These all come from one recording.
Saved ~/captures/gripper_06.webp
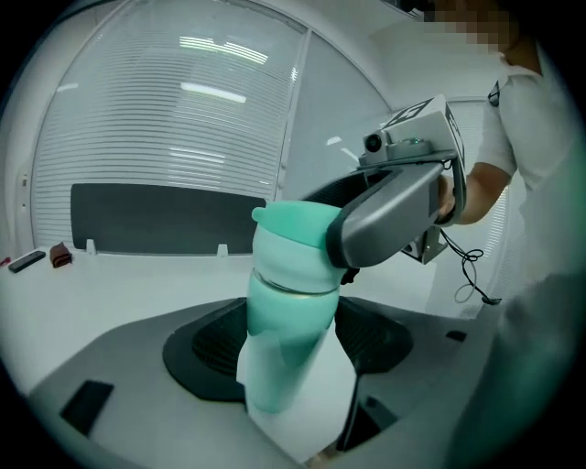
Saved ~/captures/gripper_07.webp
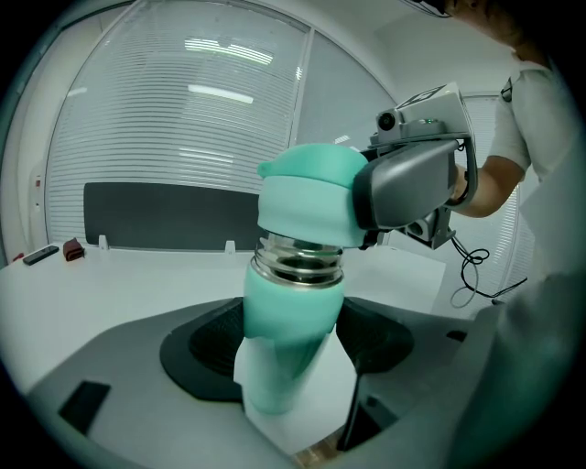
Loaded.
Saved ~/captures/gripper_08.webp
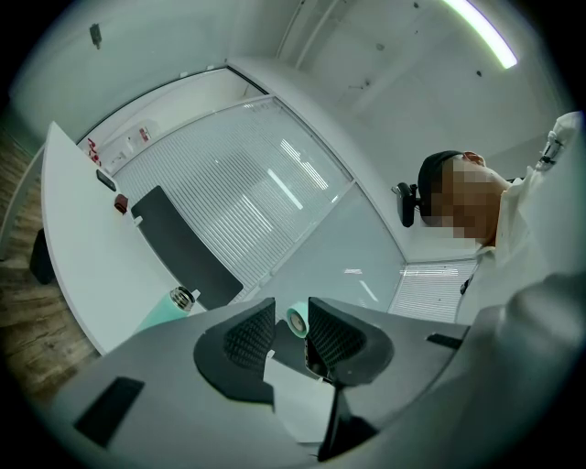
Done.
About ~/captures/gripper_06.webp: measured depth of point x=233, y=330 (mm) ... 66
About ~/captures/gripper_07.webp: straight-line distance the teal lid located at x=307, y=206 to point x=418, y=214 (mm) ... 43
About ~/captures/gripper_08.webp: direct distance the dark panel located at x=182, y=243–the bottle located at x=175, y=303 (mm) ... 577
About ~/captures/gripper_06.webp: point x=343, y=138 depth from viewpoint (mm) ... 799
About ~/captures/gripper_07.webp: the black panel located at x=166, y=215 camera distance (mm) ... 403
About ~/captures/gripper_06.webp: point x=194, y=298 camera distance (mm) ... 270
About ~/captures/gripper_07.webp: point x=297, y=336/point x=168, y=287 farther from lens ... point x=168, y=287
